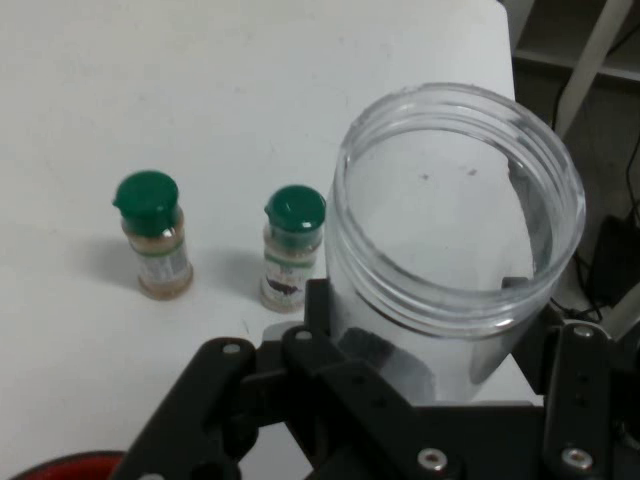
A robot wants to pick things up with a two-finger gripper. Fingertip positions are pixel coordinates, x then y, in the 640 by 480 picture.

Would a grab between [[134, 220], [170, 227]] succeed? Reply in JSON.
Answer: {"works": false, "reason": "too_narrow"}

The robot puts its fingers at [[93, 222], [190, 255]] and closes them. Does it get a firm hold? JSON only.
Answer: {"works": true}

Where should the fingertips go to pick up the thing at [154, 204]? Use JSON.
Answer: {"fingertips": [[102, 234], [199, 213]]}

